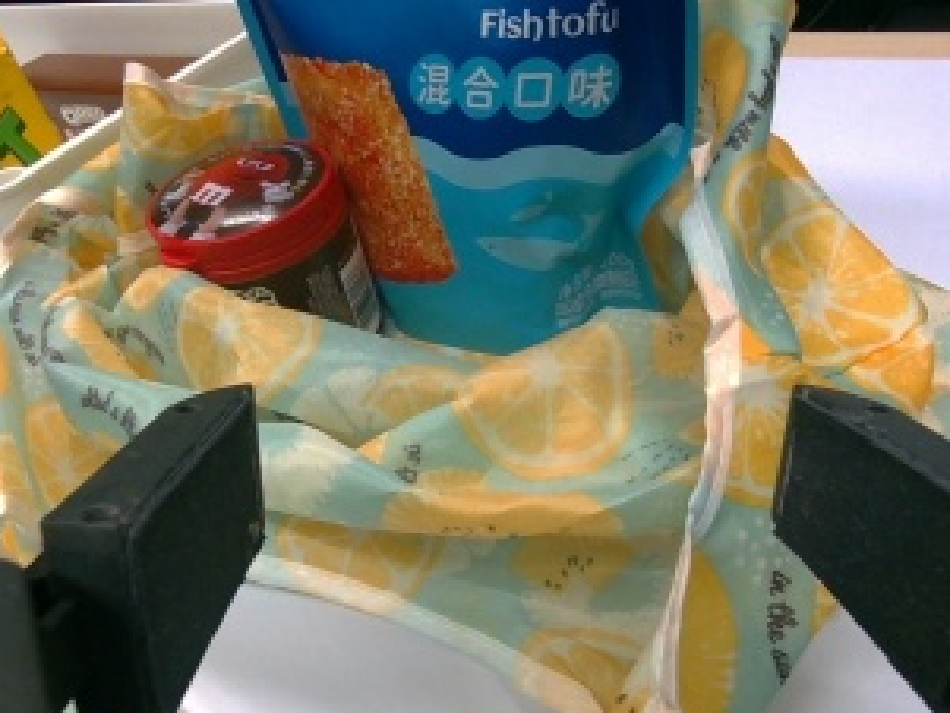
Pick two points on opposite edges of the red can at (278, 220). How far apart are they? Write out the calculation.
Actual size ≈ 6.7 cm
Edge pixels: (161, 190), (356, 241)
Size in pixels = √((356 - 161)² + (241 - 190)²) = 202 px
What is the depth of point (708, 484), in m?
0.135
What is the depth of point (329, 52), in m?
0.207
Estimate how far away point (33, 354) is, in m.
0.227
